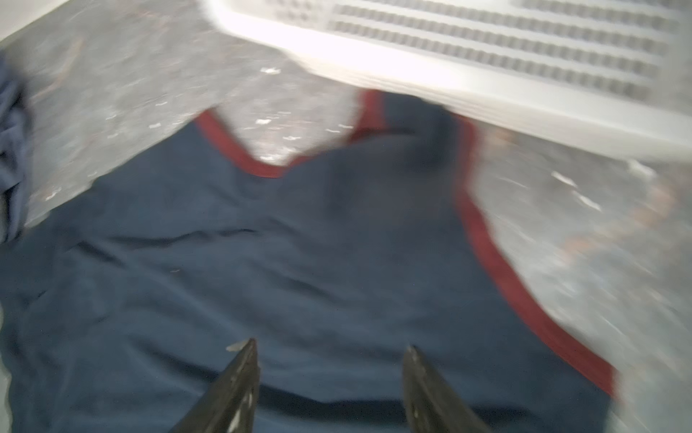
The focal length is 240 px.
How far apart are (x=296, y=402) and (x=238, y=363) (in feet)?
0.663

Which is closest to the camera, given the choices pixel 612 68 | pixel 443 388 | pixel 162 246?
pixel 443 388

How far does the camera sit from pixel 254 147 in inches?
10.41

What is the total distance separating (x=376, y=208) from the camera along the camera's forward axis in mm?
228

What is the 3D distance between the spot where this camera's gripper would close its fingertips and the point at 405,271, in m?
0.140

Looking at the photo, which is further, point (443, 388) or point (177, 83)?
point (177, 83)

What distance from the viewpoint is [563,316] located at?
0.616 feet

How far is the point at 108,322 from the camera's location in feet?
0.993

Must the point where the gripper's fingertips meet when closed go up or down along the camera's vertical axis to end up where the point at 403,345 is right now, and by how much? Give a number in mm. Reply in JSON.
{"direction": "down", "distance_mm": 57}

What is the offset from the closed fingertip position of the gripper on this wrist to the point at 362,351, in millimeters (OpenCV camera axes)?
(28, 67, 129)

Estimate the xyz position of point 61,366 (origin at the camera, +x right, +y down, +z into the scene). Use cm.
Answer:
(-36.0, 18.6, 32.0)

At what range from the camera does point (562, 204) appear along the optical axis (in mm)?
192

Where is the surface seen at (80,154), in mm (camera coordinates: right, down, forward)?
(-346, -79, 332)

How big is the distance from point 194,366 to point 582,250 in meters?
0.378

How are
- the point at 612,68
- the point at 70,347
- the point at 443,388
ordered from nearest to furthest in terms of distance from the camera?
the point at 443,388
the point at 612,68
the point at 70,347

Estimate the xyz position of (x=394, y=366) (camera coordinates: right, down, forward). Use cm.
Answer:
(5.4, 12.5, 21.5)

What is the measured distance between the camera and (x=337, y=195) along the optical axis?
0.238 m

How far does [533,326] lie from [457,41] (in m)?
0.235

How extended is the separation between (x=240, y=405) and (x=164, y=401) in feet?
0.993

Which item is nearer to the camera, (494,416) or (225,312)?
(494,416)

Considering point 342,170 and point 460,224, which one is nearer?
point 460,224

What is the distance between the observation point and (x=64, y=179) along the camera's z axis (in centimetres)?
33.8

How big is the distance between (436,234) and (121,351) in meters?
0.383

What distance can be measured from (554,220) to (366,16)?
0.795ft

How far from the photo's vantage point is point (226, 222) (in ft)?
0.876

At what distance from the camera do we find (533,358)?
19.0cm

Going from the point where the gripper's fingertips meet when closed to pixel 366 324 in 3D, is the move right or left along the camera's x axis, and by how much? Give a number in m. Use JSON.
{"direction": "right", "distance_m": 0.032}
